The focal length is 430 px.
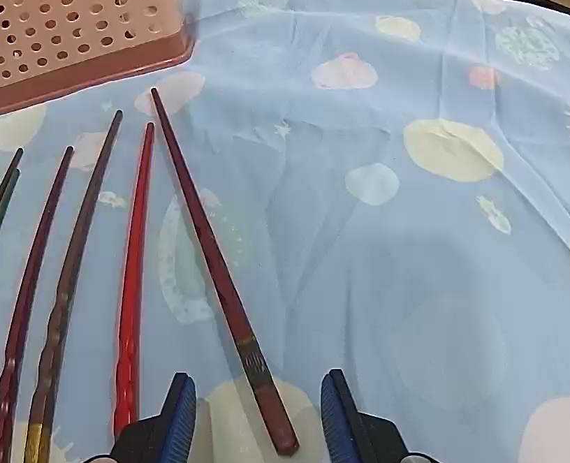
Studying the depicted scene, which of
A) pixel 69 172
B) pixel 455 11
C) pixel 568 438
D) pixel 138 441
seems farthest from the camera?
pixel 455 11

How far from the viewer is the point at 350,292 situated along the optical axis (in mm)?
155

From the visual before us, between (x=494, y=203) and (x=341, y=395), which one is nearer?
(x=341, y=395)

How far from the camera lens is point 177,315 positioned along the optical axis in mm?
155

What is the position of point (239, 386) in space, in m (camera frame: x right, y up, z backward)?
(-0.014, -0.050, -0.134)

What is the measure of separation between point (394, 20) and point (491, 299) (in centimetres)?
24.3

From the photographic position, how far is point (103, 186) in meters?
0.21

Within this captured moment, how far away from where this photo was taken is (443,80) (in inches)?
9.48

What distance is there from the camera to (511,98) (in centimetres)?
21.9

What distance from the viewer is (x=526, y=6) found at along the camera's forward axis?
291 mm

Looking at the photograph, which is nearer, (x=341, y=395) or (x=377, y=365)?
(x=341, y=395)

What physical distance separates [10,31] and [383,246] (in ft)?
1.03

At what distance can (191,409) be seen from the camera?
0.369 ft

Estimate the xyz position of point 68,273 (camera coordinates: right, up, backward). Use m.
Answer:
(-0.095, -0.017, -0.172)

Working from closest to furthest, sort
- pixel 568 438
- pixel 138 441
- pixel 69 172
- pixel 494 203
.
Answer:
1. pixel 138 441
2. pixel 568 438
3. pixel 494 203
4. pixel 69 172

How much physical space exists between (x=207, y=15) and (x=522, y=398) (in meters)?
0.37

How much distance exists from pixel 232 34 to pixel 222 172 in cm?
17.6

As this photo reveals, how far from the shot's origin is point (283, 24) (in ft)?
1.03

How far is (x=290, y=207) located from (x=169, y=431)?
0.382ft

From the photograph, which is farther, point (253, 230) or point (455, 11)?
point (455, 11)

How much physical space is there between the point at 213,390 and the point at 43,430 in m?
0.07

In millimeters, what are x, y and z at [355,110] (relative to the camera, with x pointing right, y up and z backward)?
(39, 66, -229)

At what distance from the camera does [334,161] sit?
202 millimetres
